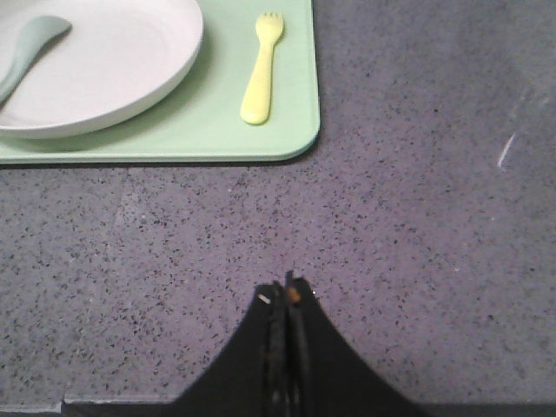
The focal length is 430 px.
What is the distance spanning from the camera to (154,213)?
293 millimetres

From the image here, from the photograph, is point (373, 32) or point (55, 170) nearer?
point (55, 170)

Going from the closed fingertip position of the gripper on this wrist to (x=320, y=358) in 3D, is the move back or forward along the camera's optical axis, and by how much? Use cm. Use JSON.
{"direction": "back", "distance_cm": 4.0}

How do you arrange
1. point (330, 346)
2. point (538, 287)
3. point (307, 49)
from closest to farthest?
point (330, 346), point (538, 287), point (307, 49)

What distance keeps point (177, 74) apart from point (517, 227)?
0.875 ft

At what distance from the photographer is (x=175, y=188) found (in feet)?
1.003

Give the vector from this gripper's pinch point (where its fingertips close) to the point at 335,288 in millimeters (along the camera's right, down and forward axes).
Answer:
(33, 22, 138)

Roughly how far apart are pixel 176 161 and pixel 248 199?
0.202 feet

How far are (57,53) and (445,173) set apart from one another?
35.2 centimetres

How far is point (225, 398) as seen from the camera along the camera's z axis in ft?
0.215

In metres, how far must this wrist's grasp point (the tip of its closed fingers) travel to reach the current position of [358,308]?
0.142

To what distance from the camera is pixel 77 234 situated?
284mm

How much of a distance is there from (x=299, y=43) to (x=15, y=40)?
267 mm

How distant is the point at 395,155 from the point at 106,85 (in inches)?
9.78

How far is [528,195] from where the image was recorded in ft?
0.959

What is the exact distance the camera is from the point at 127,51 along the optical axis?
0.397 m

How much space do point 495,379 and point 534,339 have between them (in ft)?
0.112

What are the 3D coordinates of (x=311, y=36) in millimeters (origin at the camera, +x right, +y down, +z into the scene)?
(33, -149, 395)

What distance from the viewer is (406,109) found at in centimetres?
34.8

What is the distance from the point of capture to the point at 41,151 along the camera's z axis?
1.071 feet

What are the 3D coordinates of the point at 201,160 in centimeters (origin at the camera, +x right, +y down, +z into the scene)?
(-5.3, -2.8, 30.9)

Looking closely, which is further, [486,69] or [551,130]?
[486,69]

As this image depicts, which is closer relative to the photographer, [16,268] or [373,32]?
[16,268]

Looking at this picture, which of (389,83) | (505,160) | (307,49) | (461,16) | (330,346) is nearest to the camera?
(330,346)

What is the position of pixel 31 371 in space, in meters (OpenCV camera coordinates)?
(-0.131, 0.093, 0.231)

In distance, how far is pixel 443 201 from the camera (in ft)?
0.956

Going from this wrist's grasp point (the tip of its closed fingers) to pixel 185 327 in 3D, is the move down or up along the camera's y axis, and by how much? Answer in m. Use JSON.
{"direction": "down", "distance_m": 0.041}
